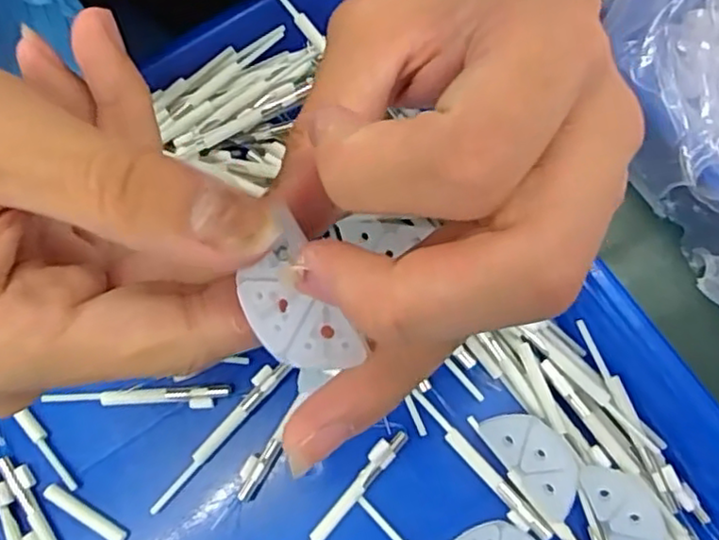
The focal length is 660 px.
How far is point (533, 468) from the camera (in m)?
0.224
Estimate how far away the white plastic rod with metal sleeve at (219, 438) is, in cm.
23.9
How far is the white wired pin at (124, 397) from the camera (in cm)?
24.6
